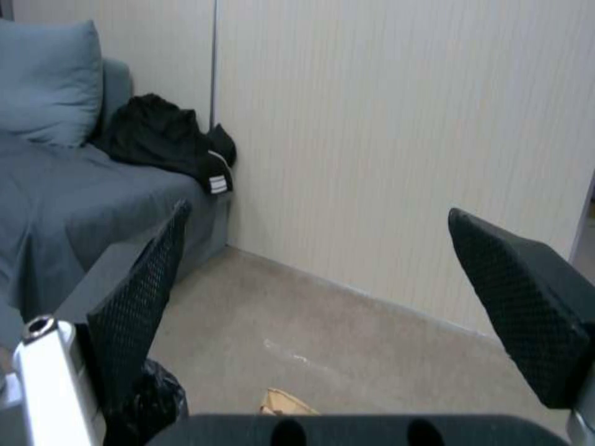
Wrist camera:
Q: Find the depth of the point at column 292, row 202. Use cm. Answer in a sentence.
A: The point at column 292, row 202 is at a depth of 122.2 centimetres.
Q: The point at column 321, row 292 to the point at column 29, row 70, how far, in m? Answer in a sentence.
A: The point at column 321, row 292 and the point at column 29, row 70 sit about 1.292 metres from each other.
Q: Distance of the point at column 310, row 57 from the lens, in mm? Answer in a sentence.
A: The point at column 310, row 57 is at a depth of 1093 millimetres.
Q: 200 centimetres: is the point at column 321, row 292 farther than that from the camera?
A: No.
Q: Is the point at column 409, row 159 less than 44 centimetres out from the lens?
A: No.
